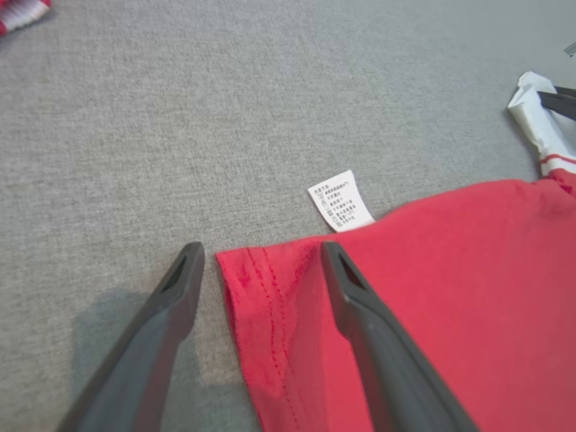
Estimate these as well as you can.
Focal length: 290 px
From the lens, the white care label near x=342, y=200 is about 0.146 metres away.
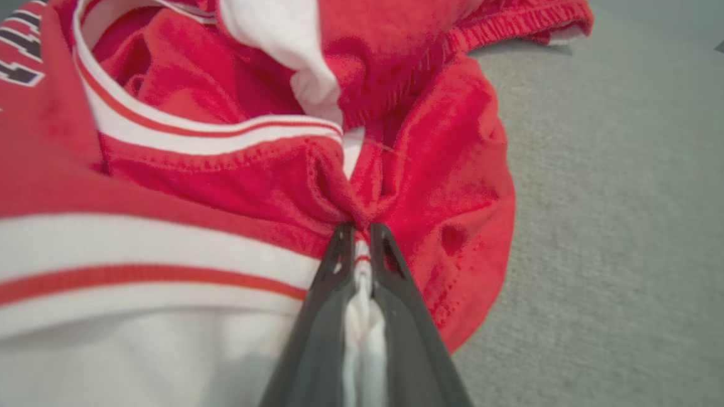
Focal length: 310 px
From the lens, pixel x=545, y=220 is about 0.118 metres away.
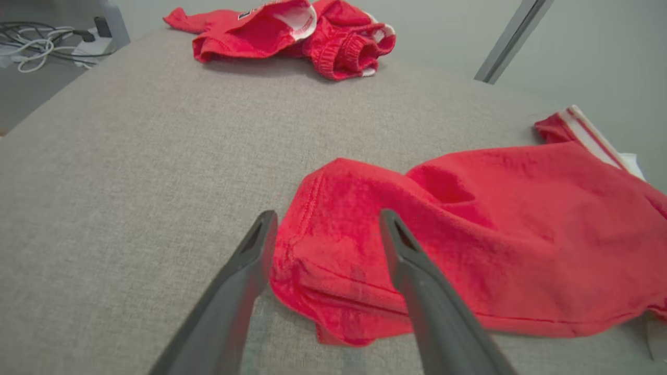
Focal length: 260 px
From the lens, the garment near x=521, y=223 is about 0.152 metres away.
